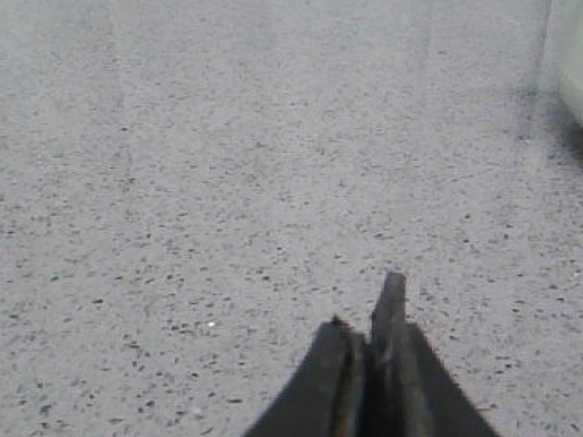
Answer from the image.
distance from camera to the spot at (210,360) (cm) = 23.2
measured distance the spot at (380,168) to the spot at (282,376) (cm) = 14.7
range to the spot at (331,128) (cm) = 39.2
